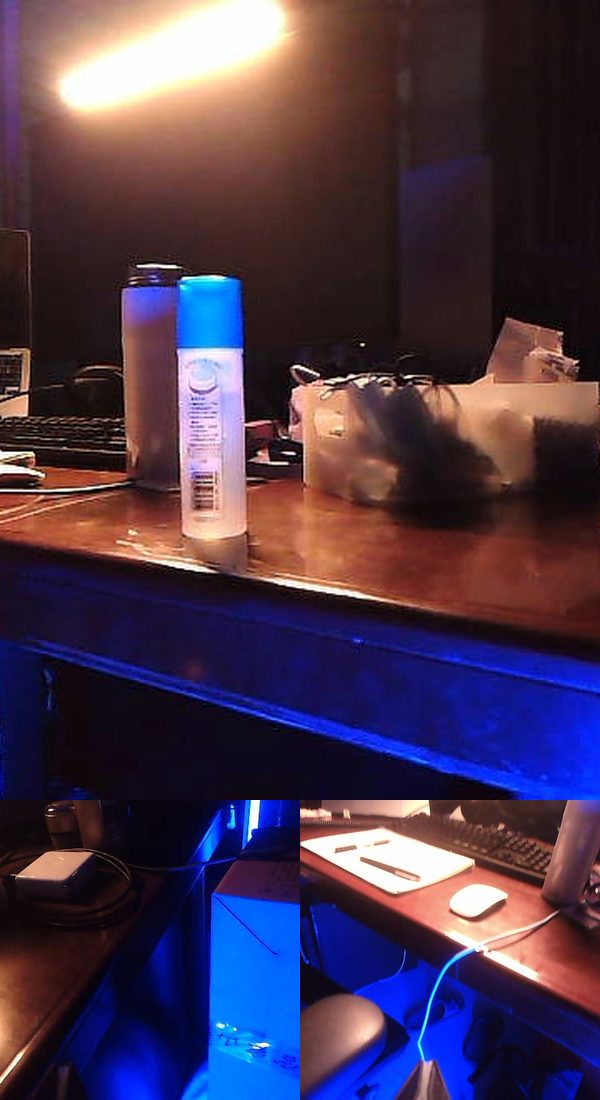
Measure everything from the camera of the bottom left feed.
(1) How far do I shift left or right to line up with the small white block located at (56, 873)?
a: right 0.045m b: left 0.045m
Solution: b: left 0.045m
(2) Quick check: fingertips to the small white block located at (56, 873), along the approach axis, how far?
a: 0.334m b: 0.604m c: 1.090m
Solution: a: 0.334m
